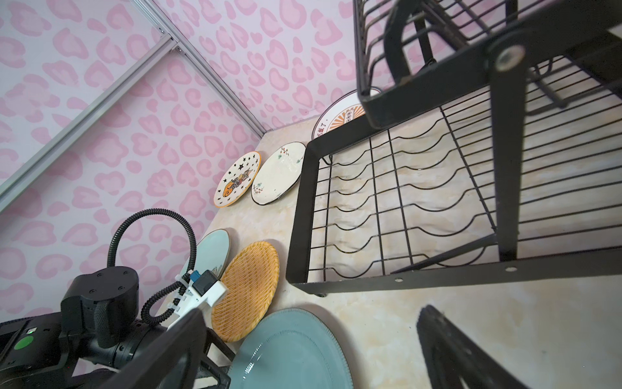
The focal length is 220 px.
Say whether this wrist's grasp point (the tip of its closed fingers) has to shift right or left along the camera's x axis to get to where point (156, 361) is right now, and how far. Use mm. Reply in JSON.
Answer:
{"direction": "left", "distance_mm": 47}

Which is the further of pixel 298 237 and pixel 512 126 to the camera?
pixel 298 237

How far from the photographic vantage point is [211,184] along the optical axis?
80.2cm

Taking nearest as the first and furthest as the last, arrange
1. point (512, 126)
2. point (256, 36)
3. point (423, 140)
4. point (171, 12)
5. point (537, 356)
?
point (512, 126), point (537, 356), point (423, 140), point (256, 36), point (171, 12)

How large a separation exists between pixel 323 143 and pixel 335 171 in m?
0.06

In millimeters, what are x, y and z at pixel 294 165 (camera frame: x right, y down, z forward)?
(-39, -76, 592)

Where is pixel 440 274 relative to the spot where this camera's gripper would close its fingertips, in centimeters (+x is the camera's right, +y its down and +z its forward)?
(13.3, 2.4, 12.6)

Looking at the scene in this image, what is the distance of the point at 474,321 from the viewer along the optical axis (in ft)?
0.73

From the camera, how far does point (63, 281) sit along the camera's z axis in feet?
1.80

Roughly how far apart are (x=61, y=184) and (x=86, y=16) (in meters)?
0.41

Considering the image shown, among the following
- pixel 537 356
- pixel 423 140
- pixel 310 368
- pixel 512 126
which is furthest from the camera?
pixel 423 140

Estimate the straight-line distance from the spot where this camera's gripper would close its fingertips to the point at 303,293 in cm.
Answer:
29.1

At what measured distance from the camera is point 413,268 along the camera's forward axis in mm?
247

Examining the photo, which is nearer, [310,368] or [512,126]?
[512,126]

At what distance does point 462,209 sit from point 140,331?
451 mm

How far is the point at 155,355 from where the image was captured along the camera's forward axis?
0.228 ft

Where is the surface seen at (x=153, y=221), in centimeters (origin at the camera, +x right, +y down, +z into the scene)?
(-48.6, 7.6, 67.8)

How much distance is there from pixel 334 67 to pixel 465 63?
1.813 ft

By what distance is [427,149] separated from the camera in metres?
0.34

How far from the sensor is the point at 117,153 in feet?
2.02

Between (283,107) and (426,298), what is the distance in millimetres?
688

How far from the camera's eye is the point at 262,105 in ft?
2.64

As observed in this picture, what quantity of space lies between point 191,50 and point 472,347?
0.92 m

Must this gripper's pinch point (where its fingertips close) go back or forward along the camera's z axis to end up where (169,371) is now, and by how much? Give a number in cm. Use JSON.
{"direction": "back", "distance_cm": 1.9}

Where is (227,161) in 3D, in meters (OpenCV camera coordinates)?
(-0.315, -0.122, 0.844)

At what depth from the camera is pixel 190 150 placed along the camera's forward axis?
750 millimetres
